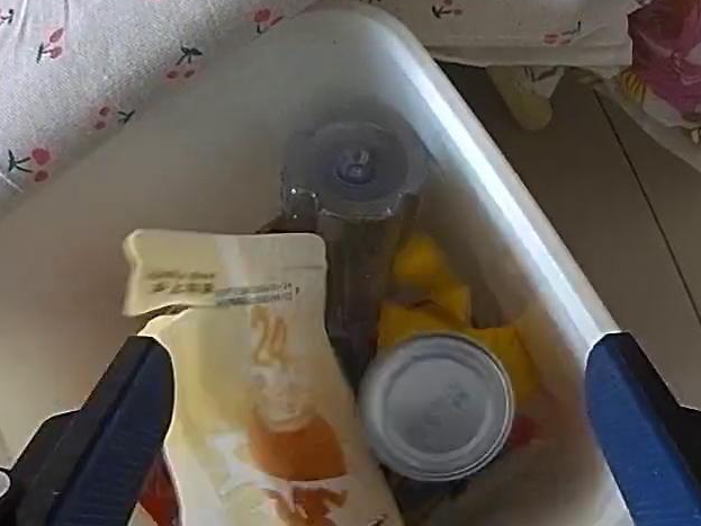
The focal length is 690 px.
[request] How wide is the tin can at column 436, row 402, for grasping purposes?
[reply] 2.4 inches
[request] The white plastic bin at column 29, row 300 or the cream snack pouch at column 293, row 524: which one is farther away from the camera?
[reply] the white plastic bin
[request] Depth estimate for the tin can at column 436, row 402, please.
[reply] 10.4 inches
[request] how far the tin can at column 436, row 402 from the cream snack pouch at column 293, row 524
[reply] 3.1 inches
